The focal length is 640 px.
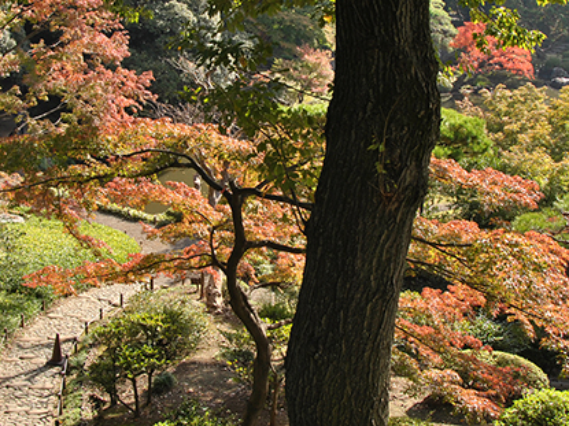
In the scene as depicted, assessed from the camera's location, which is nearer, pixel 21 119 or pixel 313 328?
pixel 313 328

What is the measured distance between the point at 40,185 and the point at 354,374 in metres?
3.49

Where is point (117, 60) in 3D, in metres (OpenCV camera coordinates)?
(-3.29, -2.99, 12.22)

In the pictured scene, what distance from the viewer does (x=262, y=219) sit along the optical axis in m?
7.63

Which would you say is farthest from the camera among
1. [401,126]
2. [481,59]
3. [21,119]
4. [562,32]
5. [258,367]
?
[562,32]

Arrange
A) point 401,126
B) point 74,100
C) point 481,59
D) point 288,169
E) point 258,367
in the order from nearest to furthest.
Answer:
1. point 401,126
2. point 288,169
3. point 258,367
4. point 74,100
5. point 481,59

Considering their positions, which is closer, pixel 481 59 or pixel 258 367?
pixel 258 367

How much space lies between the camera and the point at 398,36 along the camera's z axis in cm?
329

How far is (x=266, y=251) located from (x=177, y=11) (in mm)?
12443

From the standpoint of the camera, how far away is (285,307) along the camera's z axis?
10509mm

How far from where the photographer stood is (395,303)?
12.0 ft

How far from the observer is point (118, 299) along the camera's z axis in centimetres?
1378

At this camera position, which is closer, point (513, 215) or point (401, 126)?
point (401, 126)

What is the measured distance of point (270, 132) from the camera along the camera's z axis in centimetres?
495

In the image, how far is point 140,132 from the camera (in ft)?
19.4

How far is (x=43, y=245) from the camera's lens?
48.7 ft

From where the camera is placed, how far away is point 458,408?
653 cm

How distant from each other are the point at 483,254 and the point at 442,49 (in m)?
29.8

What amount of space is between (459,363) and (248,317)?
2154 mm

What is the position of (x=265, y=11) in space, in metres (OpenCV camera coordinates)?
(-0.11, -1.10, 3.40)

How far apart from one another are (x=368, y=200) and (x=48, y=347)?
893 cm

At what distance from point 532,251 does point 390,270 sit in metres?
2.36

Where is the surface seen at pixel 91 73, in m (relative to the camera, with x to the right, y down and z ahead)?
(-3.53, -2.55, 11.33)
